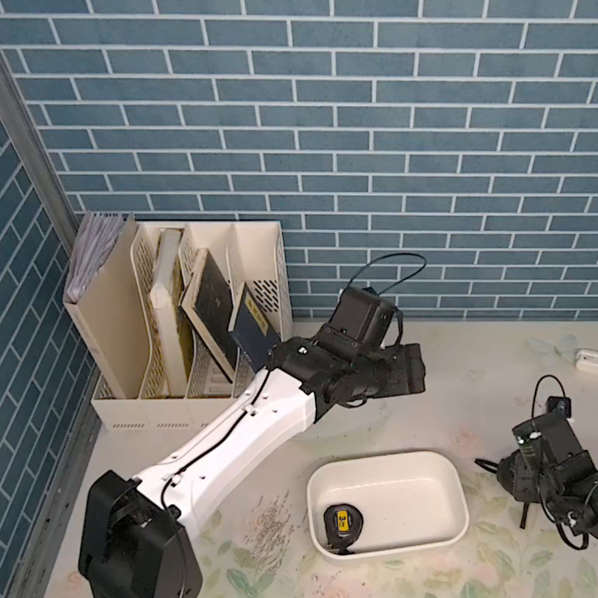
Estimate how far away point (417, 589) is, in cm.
87.6
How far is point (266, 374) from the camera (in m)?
0.556
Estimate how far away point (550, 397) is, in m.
0.789
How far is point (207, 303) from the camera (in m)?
1.006
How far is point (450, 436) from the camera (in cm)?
105.4
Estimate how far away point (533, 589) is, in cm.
87.5
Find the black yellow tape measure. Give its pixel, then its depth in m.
(343, 522), 0.905 m
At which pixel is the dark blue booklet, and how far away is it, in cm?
(253, 332), 106.9 cm
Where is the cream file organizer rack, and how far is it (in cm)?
(173, 323), 93.4 cm
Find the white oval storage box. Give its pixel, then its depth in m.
(409, 501), 0.962 m
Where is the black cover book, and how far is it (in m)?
(208, 306), 1.010 m
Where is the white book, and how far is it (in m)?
(168, 299), 0.899 m
